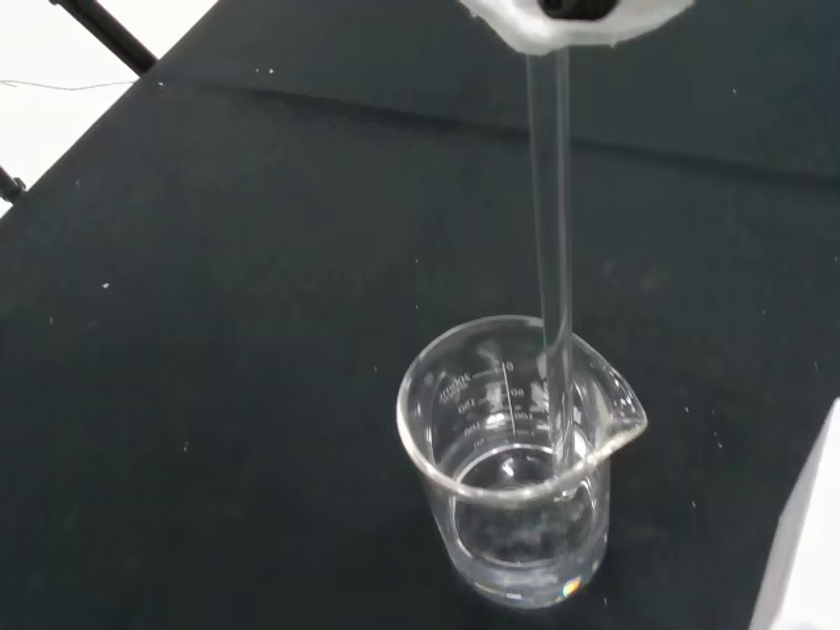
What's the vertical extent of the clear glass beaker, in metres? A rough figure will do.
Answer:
0.10 m
